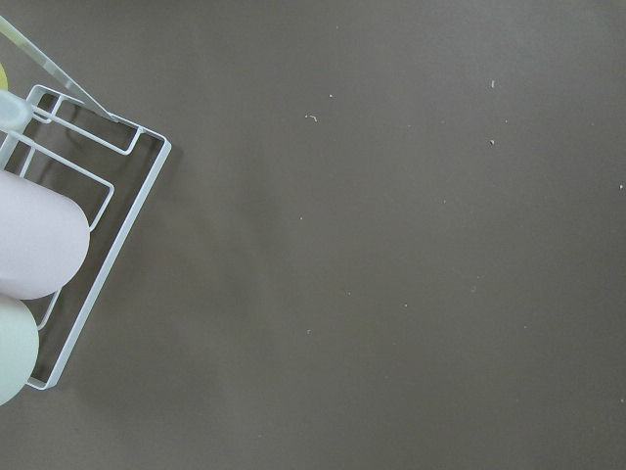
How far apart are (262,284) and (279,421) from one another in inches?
4.41

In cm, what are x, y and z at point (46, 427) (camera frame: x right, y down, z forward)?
(-21.9, 15.5, 37.0)

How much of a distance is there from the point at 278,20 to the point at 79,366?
1.156 ft

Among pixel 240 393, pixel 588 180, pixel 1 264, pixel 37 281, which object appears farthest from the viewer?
pixel 588 180

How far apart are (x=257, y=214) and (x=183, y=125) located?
106 millimetres

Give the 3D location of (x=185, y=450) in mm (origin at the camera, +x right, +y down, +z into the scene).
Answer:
(-103, 172, 367)

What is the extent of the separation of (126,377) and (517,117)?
1.332ft

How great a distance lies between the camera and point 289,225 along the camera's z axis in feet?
1.294

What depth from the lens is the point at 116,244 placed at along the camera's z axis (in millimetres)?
383

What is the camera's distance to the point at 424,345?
0.378 m

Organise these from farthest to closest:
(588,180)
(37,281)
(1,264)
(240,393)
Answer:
(588,180) > (240,393) > (37,281) > (1,264)

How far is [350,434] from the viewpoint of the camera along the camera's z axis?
0.368 m

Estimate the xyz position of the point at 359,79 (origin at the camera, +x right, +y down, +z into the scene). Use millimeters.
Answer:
(42, -144, 414)

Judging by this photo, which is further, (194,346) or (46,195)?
(194,346)

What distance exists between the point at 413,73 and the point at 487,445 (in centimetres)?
32.4

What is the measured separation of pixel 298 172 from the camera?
402 mm

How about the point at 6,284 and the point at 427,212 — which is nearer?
the point at 6,284

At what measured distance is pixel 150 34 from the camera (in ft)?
1.386

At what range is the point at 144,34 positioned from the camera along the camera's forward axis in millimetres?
422

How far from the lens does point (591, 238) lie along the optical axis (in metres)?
0.391

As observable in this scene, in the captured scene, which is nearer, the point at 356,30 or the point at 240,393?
the point at 240,393

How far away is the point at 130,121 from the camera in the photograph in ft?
1.304

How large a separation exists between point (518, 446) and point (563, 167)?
239 mm
